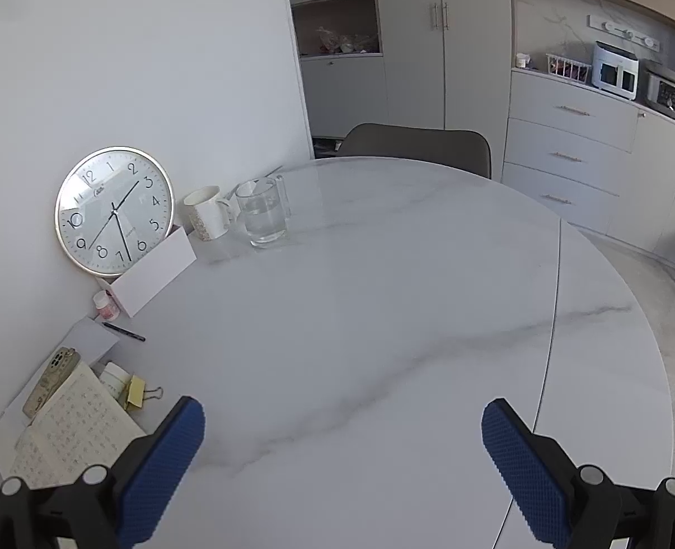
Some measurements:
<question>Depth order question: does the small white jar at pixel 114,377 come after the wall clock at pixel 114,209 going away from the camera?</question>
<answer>nope</answer>
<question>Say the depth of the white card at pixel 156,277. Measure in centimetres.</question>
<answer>I'd say 60.6 centimetres.</answer>
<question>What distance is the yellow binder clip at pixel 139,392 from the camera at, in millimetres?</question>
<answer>It's about 430 millimetres away.</answer>
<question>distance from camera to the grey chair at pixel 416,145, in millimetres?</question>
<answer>Estimated at 923 millimetres.</answer>
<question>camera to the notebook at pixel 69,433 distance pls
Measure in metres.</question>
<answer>Roughly 0.346 metres.</answer>
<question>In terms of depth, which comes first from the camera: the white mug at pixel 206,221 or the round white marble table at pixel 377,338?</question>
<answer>The round white marble table is nearer the lens.</answer>
